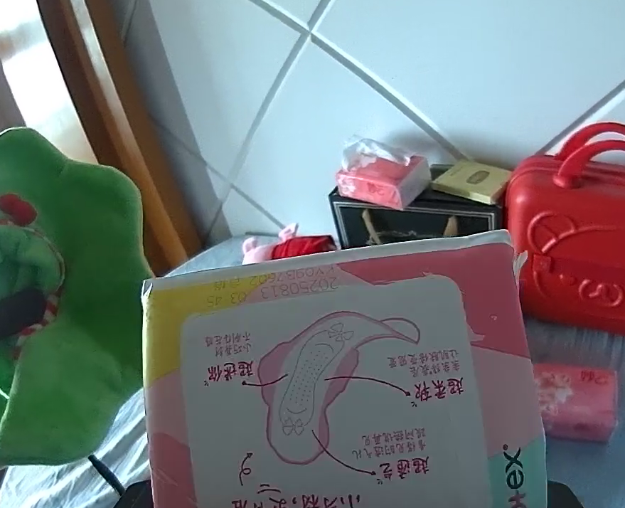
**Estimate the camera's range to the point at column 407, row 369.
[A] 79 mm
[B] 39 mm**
A

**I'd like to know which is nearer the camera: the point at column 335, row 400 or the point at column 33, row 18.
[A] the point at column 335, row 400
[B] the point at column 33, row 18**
A

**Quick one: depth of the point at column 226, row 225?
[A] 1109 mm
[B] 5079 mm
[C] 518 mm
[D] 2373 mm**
A

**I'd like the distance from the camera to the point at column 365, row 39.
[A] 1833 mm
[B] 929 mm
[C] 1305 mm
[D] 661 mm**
D

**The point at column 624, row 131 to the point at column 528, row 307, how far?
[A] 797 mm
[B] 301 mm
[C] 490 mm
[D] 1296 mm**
B

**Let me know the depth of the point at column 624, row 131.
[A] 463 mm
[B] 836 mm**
A

